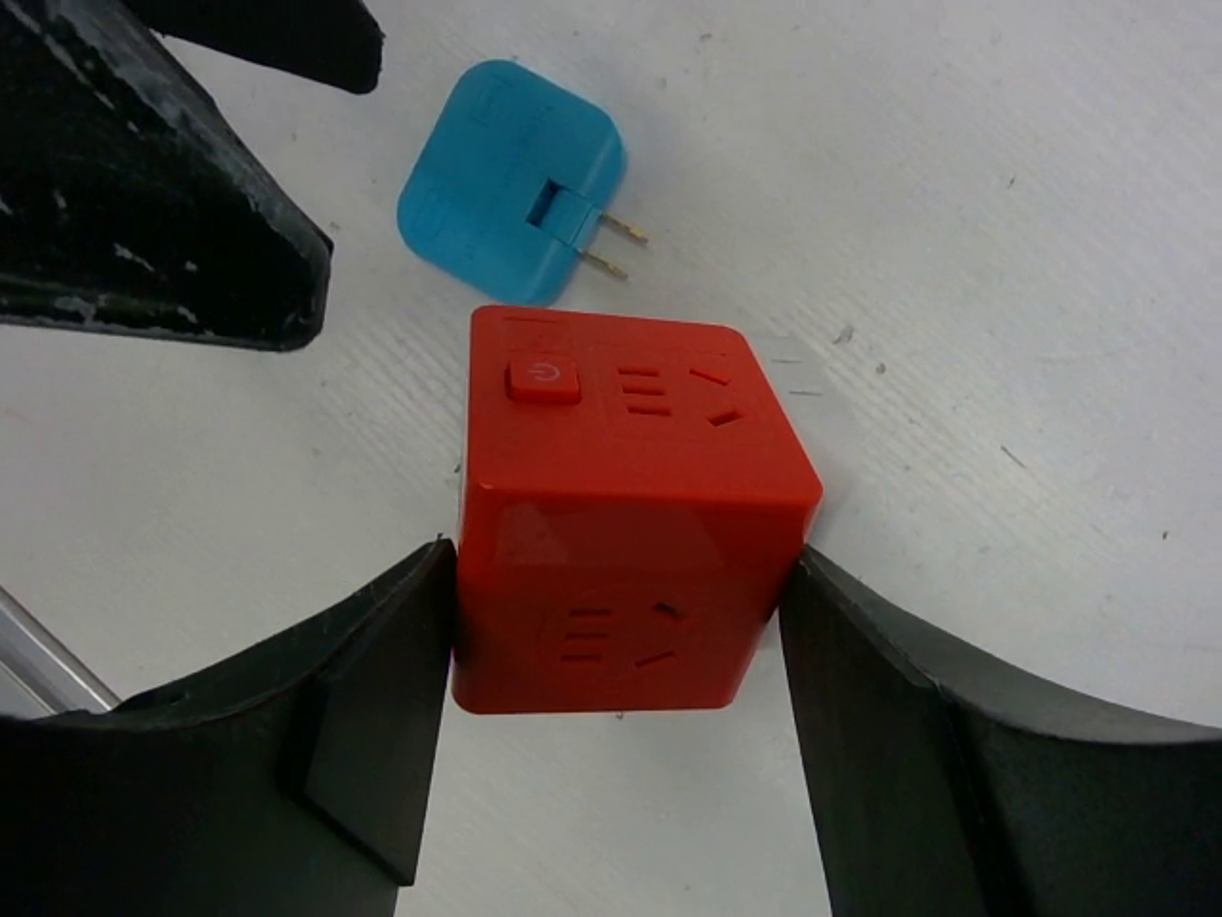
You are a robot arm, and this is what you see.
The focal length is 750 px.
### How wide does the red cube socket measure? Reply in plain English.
56 millimetres or so.

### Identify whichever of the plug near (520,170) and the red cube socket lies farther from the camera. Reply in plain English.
The plug, it's more distant.

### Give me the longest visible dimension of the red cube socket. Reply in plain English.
close to 79 millimetres

